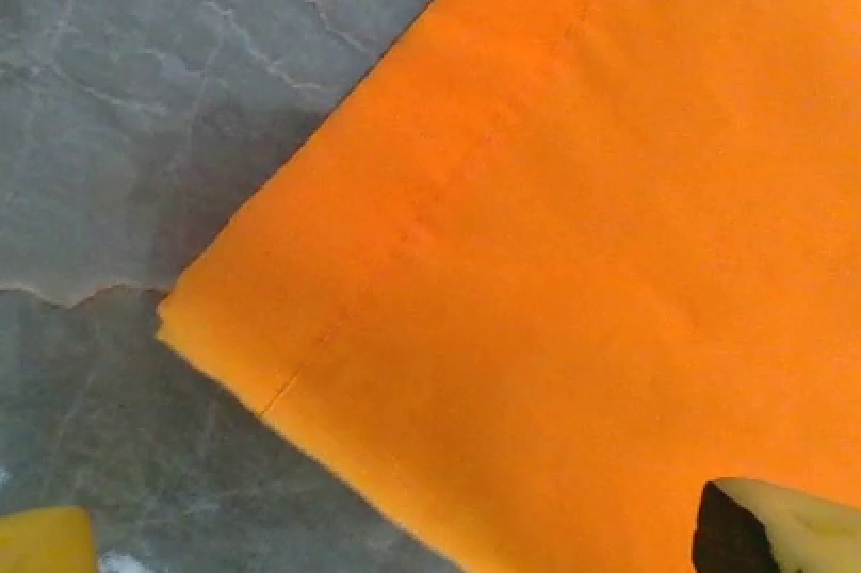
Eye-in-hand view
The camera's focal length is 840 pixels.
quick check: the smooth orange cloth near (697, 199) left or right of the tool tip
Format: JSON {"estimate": "right"}
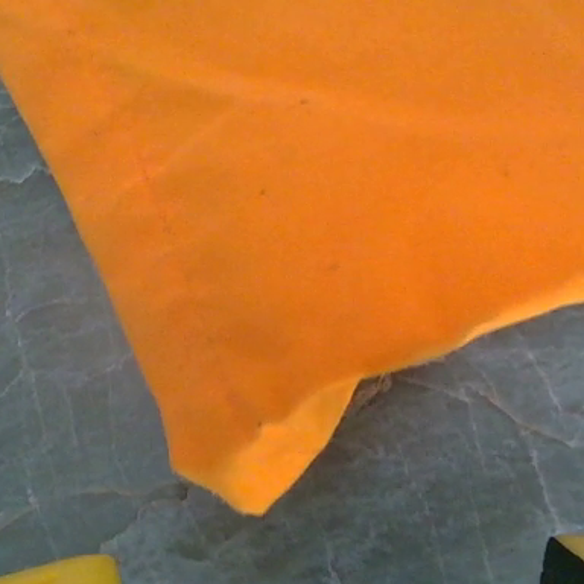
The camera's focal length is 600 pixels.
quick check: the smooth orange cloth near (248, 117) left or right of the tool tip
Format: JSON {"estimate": "left"}
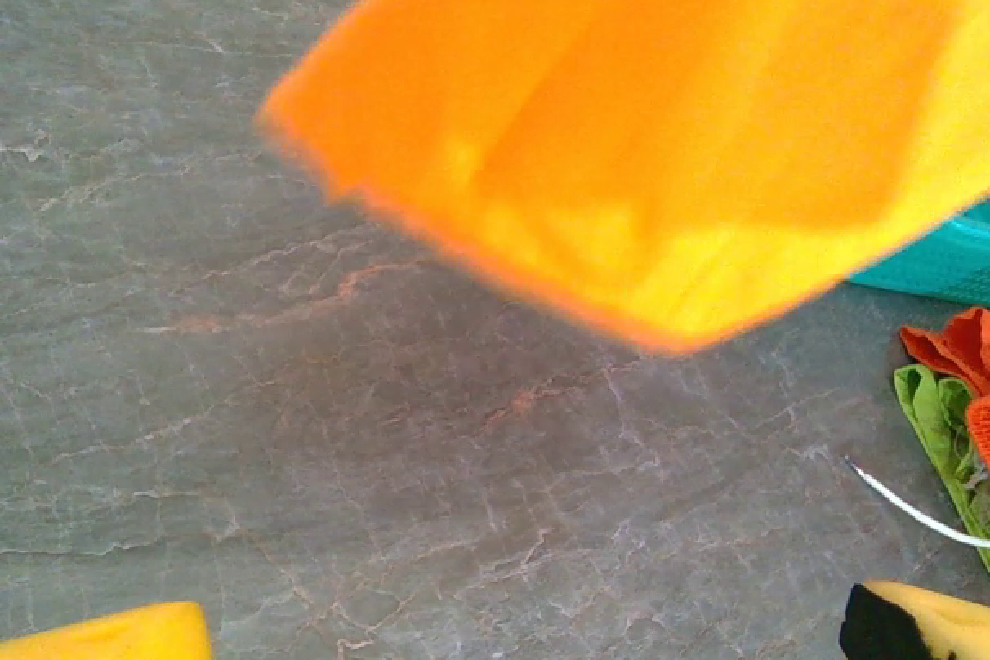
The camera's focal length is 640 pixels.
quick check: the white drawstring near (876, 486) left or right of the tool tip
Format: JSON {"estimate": "right"}
